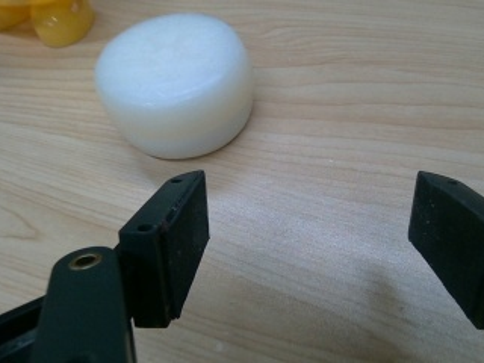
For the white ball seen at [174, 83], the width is 6 centimeters.
